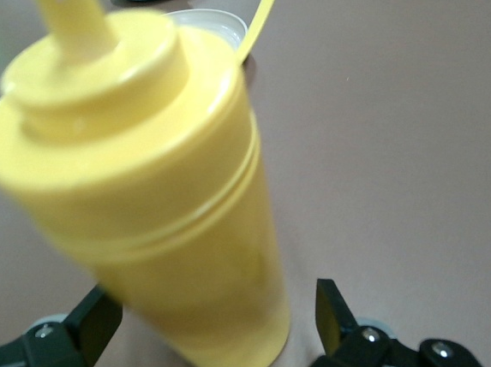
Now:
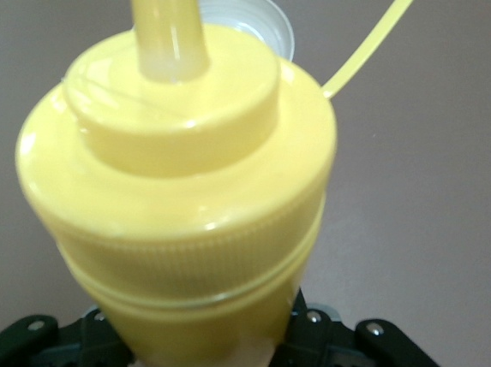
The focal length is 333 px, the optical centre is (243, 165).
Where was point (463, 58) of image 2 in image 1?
[412, 13]
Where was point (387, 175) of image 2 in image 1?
[377, 102]
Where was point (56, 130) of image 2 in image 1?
moved
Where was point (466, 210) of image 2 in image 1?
[476, 108]
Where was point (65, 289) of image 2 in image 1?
[1, 301]
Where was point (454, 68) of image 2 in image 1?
[407, 19]
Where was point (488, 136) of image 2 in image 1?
[466, 52]
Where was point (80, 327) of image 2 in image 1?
on the gripper
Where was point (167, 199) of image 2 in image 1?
moved
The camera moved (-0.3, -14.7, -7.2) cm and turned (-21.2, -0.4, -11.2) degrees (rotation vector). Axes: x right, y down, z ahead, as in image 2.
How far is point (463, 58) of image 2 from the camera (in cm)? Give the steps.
In image 1: (412, 13)
Lens distortion: small
Corrected for the turn = (412, 13) rotated by (21.2, 0.4, 11.2) degrees = (509, -124)
Disparity in y = -124 - 58 = -182 px
Pixels from centre = -124 - 165 = -289 px
Depth = (focal length × move down - pixels from centre × move ahead) / disparity = (333 × (-14.7) - (-289) × (-7.2)) / (-182) = (-4895.1 - 2080.8) / (-182) = -6975.9 / (-182) = 38.3 cm
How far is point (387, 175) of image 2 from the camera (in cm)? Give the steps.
In image 1: (377, 102)
Lens distortion: small
Corrected for the turn = (377, 102) rotated by (21.2, 0.4, 11.2) degrees = (423, -8)
Disparity in y = -8 - 175 = -183 px
Pixels from centre = -8 - 165 = -173 px
Depth = (focal length × move down - pixels from centre × move ahead) / disparity = (333 × (-14.7) - (-173) × (-7.2)) / (-183) = (-4895.1 - 1245.6) / (-183) = -6140.7 / (-183) = 33.6 cm
